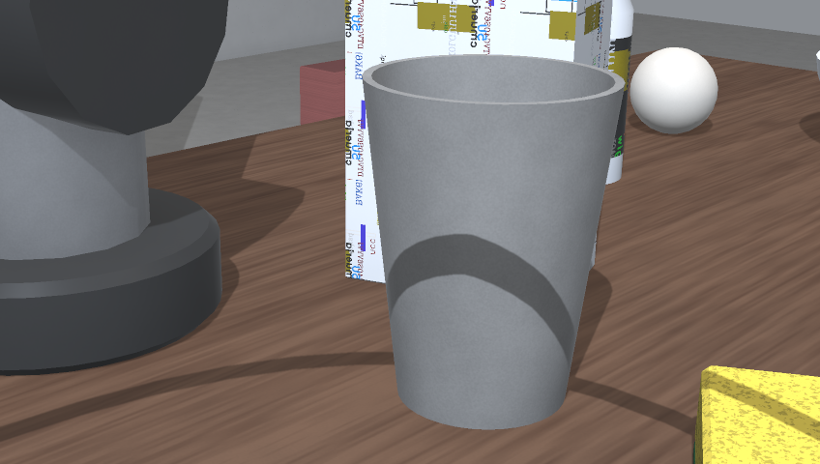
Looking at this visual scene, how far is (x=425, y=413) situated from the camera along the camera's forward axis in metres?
0.383

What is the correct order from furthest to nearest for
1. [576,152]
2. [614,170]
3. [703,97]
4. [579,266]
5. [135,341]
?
[703,97] → [614,170] → [135,341] → [579,266] → [576,152]

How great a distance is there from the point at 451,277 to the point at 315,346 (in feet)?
0.324

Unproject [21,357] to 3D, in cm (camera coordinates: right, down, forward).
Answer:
(-13.5, 4.4, 40.3)

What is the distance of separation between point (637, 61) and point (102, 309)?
2.363ft

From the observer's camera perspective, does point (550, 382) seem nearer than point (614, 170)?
Yes

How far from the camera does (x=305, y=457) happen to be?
1.173ft

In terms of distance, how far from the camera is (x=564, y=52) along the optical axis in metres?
0.439

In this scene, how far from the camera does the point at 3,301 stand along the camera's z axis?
0.396m

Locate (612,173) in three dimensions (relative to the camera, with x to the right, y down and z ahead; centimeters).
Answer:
(11.5, -3.3, 65.4)

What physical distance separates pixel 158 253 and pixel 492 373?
5.50 inches

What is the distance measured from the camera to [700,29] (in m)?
5.348

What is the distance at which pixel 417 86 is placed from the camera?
1.310ft

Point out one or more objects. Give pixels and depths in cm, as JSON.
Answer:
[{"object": "cup", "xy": [487, 225], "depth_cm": 34.6}]

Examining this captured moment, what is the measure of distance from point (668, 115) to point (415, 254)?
1.400 ft

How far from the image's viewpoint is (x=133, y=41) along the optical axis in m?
0.403

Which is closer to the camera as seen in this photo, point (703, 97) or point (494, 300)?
point (494, 300)

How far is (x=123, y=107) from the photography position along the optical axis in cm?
40.4
